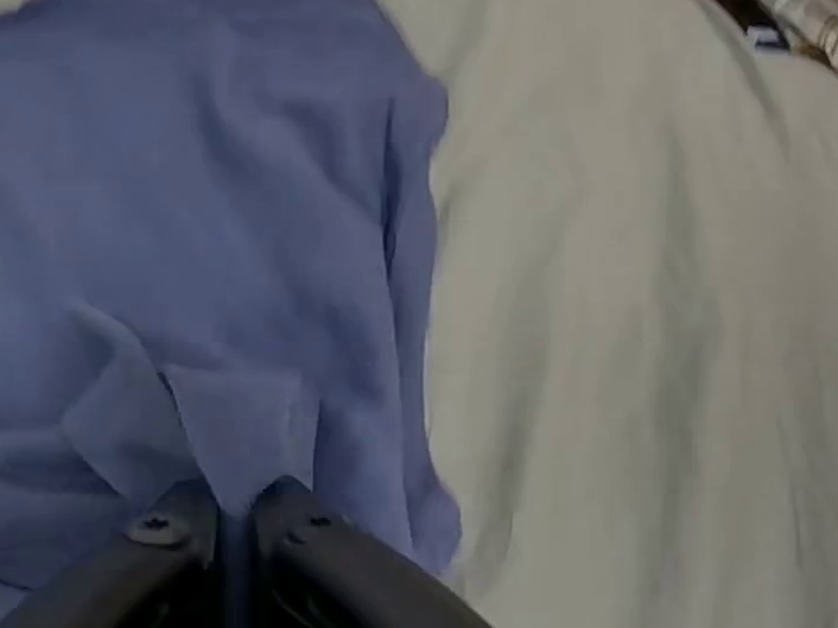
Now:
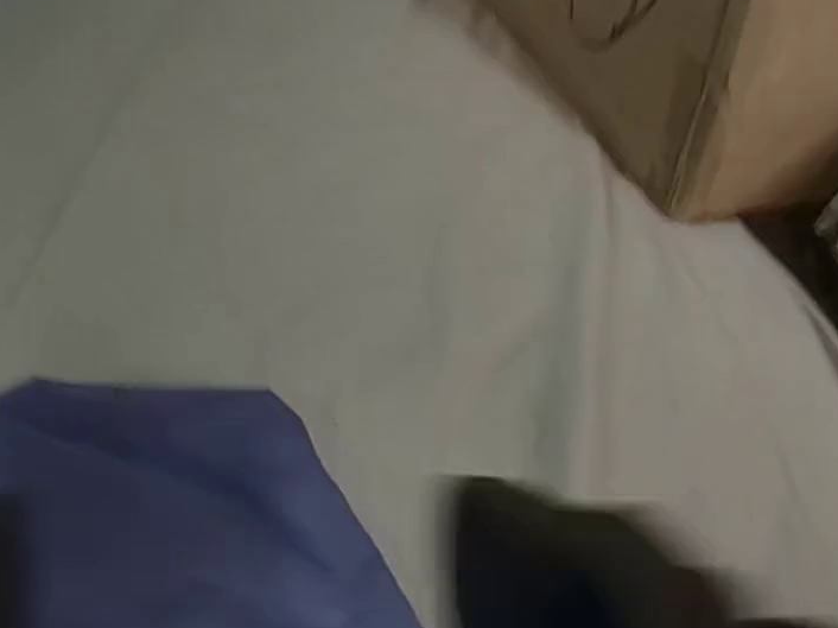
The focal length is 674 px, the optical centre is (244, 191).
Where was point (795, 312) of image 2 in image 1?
out of view
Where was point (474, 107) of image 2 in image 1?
out of view
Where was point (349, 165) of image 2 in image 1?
out of view
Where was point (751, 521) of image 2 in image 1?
[628, 70]
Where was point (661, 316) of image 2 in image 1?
out of view
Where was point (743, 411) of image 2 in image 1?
[626, 23]
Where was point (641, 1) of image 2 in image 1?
out of view
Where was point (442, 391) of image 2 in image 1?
out of view
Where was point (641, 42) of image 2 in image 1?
out of view
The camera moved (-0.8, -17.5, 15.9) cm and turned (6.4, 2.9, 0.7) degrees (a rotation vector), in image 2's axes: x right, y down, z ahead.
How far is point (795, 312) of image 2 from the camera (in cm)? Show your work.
In image 1: out of view, so can't triangulate
Estimated depth ≈ 29.7 cm
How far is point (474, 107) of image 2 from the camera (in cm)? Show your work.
In image 1: out of view, so can't triangulate
Estimated depth ≈ 48.1 cm
